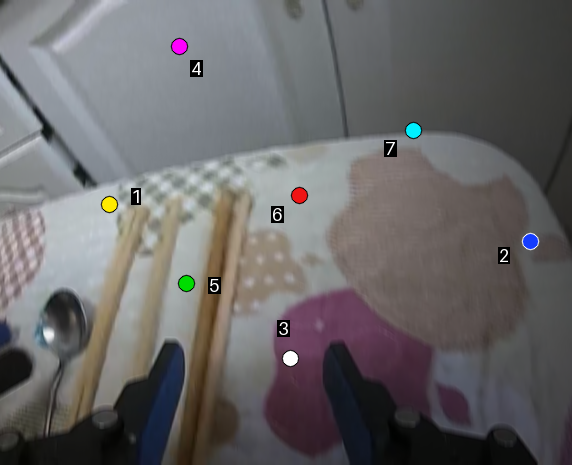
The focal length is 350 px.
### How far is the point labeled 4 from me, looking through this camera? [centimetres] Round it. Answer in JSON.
{"result_cm": 38}

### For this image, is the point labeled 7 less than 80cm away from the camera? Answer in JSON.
{"result": true}

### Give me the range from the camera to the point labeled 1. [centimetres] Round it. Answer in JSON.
{"result_cm": 24}

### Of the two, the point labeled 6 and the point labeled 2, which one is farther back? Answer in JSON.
{"result": "point labeled 6"}

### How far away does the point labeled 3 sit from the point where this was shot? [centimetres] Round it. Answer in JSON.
{"result_cm": 15}

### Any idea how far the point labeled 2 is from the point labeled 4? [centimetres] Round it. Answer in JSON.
{"result_cm": 42}

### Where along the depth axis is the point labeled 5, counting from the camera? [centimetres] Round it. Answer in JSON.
{"result_cm": 18}

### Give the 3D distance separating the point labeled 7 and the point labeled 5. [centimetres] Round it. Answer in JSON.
{"result_cm": 45}

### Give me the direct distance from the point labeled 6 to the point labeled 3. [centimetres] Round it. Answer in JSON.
{"result_cm": 10}

